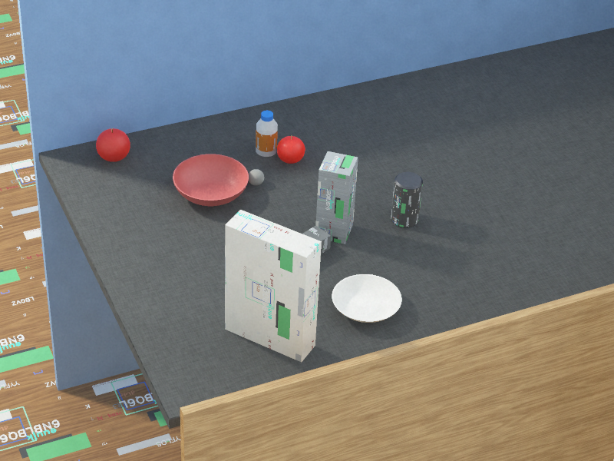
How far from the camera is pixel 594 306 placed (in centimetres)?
311.6

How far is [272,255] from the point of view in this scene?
296.1cm

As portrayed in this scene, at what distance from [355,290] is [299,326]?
0.883ft

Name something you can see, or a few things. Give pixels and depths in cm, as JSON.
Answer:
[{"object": "box", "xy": [271, 284], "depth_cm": 301.3}]

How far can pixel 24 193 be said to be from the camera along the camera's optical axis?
484.4 cm

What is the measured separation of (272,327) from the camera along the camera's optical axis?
3.086 m

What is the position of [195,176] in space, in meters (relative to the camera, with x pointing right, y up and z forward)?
(-0.271, 0.132, 3.559)

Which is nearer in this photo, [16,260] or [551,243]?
[551,243]

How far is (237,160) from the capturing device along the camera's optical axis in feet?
11.649

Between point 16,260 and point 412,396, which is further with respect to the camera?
point 16,260

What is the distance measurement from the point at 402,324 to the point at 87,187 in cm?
86.6

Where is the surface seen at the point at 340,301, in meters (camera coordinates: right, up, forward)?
(0.074, -0.157, 3.234)

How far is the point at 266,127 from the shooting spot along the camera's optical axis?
11.817ft

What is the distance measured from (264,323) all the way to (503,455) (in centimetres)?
65.8

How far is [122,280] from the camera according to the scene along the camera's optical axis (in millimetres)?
3278

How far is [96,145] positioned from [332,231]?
0.644 m

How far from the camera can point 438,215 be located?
11.484 ft

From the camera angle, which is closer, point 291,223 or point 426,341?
point 426,341
